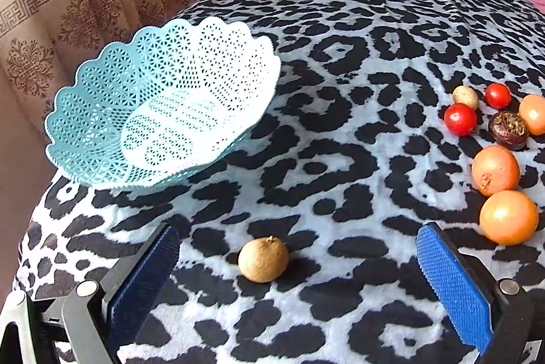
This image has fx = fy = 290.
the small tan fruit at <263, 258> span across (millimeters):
29
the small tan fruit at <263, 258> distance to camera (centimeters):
15.3
